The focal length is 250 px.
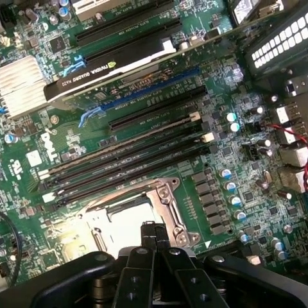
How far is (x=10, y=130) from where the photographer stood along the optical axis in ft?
0.739

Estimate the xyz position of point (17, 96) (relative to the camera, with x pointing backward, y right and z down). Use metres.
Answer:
(-0.212, -0.120, -0.051)

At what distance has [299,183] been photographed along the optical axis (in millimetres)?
206

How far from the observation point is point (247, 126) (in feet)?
0.755

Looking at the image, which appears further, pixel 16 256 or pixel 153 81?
pixel 16 256

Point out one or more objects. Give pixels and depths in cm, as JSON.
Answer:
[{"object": "black graphics card", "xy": [111, 67], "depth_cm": 15.5}]

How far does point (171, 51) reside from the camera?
158 mm

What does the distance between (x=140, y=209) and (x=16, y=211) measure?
121mm

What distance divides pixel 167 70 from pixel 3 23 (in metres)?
0.155

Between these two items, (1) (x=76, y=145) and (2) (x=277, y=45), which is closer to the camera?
(2) (x=277, y=45)

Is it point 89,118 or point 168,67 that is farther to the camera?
point 89,118

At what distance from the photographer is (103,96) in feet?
0.596

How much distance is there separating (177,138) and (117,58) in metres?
0.095

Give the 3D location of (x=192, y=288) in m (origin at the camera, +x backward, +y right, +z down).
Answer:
(-0.079, 0.012, 0.042)

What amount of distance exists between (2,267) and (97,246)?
3.82 inches

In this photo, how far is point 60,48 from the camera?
0.722ft

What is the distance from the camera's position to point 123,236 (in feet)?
0.747

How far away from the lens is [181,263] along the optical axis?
99 millimetres
